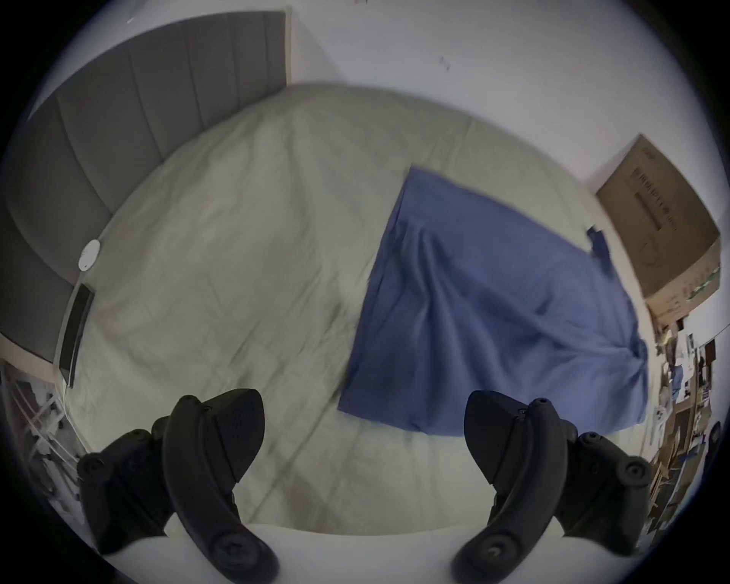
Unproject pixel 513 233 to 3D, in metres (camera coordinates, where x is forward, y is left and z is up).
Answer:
(0.262, -0.218, 0.088)

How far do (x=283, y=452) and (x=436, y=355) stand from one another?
14.6cm

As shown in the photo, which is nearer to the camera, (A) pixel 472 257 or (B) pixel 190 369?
(B) pixel 190 369

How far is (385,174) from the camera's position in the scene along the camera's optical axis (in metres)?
0.27

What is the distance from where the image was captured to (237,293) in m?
0.17

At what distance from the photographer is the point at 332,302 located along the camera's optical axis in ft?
0.60

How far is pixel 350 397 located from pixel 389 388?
31 millimetres

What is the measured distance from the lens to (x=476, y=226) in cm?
25.2

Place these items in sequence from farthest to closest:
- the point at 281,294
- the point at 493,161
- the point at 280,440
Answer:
the point at 493,161 → the point at 281,294 → the point at 280,440

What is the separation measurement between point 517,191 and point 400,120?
0.30 meters

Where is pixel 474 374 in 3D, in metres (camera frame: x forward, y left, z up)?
(0.170, -0.098, -0.074)

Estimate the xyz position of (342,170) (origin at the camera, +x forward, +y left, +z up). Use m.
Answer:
(0.267, 0.032, 0.169)

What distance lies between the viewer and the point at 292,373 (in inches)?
6.01

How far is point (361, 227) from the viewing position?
0.731 ft

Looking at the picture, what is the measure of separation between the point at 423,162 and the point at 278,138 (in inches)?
9.99

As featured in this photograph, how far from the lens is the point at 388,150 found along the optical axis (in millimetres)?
309

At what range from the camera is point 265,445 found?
0.12m

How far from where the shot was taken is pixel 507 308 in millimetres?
204

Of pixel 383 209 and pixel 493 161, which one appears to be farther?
pixel 493 161

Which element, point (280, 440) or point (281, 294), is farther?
point (281, 294)

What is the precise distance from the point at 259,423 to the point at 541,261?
0.37 metres

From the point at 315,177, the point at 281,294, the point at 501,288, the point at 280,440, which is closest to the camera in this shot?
the point at 280,440

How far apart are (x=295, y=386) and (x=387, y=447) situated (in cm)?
8.5
